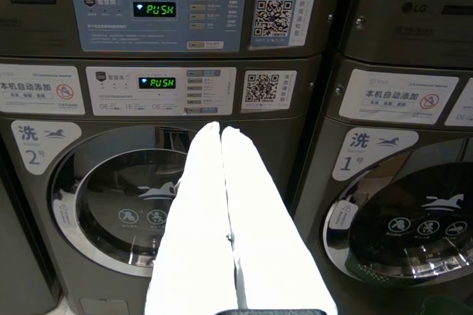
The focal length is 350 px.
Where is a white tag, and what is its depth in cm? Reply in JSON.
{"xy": [391, 98], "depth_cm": 66.6}
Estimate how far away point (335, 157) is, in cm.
77.2
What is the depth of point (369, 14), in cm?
58.9
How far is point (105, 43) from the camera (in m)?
0.600
